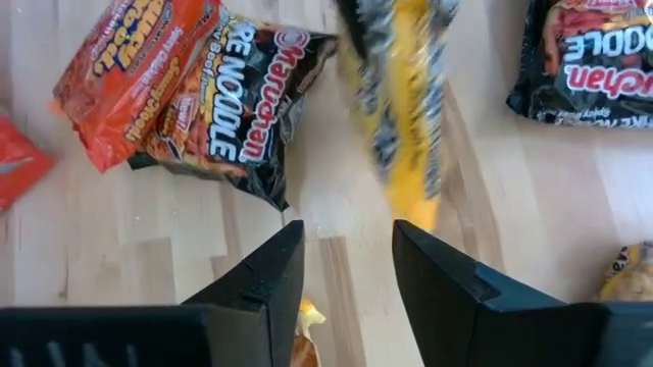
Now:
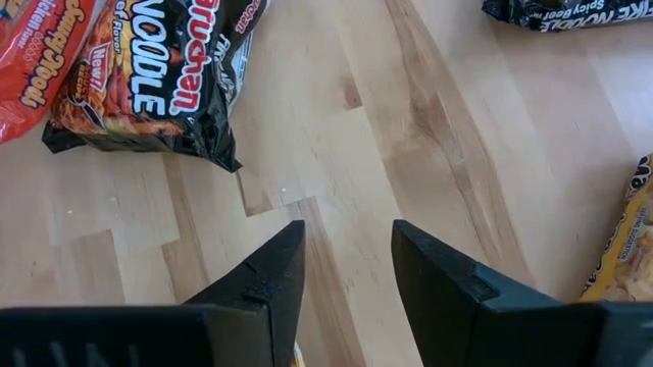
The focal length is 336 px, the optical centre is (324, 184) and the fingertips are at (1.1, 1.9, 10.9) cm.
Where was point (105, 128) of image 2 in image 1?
[182, 160]
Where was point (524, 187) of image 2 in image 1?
[522, 254]
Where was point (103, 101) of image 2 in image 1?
[185, 140]
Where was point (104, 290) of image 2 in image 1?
[159, 287]
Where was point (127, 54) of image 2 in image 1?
[209, 106]
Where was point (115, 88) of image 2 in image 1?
[196, 132]
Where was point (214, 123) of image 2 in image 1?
[273, 172]
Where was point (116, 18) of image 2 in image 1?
[204, 75]
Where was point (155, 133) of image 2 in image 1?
[224, 172]
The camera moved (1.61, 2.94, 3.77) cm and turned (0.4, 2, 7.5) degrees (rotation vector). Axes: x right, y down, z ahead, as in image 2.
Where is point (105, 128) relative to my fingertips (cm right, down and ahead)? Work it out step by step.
In image 1: (182, 160)
Lens distortion: small
Without the rotation = (182, 160) rotated by (-0.4, -2, -7.5) degrees = (166, 182)
Parallax in x = 166 − 105 = 61 px
Pixels from centre = 166 − 324 = -158 px
Depth = (focal length × move right − pixels from centre × move ahead) / parallax = (336 × 1.61 − (-158) × 3.77) / 61 = (540.96 − (-595.66)) / 61 = 1136.62 / 61 = 18.6 cm
Right of the camera = (x − centre x) × depth / focal length = (105 − 324) × 18.6 / 336 = -12.1 cm
Down from the camera = (y − centre y) × depth / focal length = (128 − 184) × 18.6 / 336 = -3.1 cm
Offset = (right, down, depth) − fingertips = (-12.1, -3.1, 18.6) − (1.1, 1.9, 10.9) = (-13.2, -5.0, 7.7) cm
Between the fingers? no
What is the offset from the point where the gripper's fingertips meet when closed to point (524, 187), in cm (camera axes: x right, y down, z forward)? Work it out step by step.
In image 1: (522, 254)
Lens distortion: small
Without the rotation = (522, 254) rotated by (-0.4, -2, -7.5) degrees = (514, 230)
Parallax in y = 230 − 187 = 43 px
Pixels from centre = 230 − 184 = 46 px
Depth = (focal length × move down − pixels from centre × move ahead) / parallax = (336 × 2.94 − 46 × 3.77) / 43 = (987.84 − 173.42) / 43 = 814.42 / 43 = 18.9 cm
Right of the camera ≈ 11.4 cm
Down from the camera ≈ 0.2 cm
Offset = (right, down, depth) − fingertips = (11.4, 0.2, 18.9) − (1.1, 1.9, 10.9) = (10.3, -1.7, 8.0) cm
Between the fingers? no
